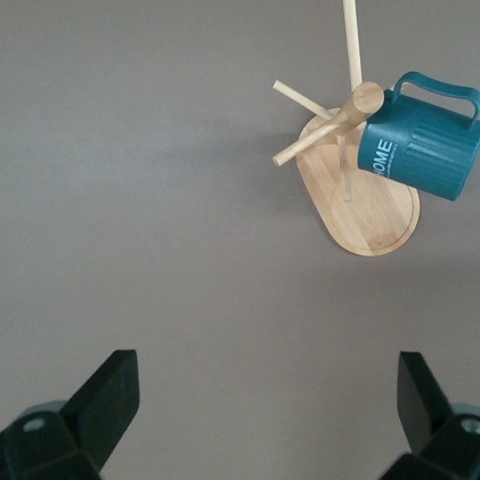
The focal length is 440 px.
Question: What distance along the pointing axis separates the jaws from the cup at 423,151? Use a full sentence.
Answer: The forward distance from the fingertips along the approach axis to the cup at 423,151 is 21.2 cm.

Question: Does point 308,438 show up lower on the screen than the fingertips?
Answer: Yes.

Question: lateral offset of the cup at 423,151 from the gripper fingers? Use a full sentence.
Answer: Measured sideways from the fingers, the position of the cup at 423,151 is 11.6 cm right.

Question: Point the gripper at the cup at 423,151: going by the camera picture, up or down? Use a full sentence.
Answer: To aim directly at the cup at 423,151, the end effector must shift, in its own camera frame, up.

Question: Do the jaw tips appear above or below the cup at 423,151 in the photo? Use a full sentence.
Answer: The jaw tips appear below the cup at 423,151 in the photo.

